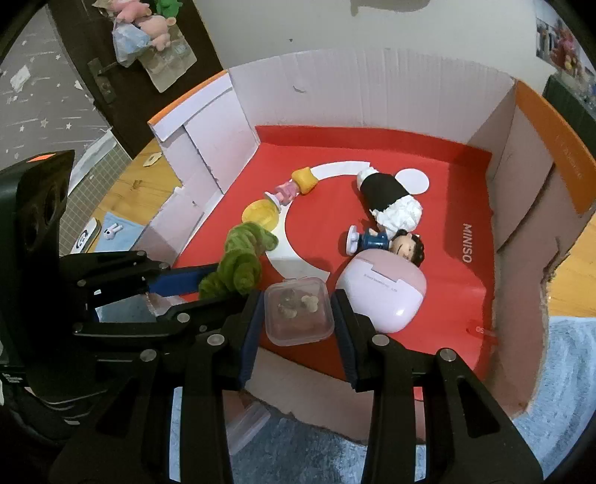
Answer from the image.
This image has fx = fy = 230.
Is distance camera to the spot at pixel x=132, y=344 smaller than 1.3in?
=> no
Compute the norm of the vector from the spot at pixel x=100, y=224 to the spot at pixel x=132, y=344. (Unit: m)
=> roughly 0.384m
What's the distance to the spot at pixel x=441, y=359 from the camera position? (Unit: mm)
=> roughly 59mm
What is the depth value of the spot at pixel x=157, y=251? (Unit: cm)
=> roughly 17.8cm
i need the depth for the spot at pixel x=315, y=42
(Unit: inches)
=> roughly 32.7in
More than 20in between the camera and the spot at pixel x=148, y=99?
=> yes
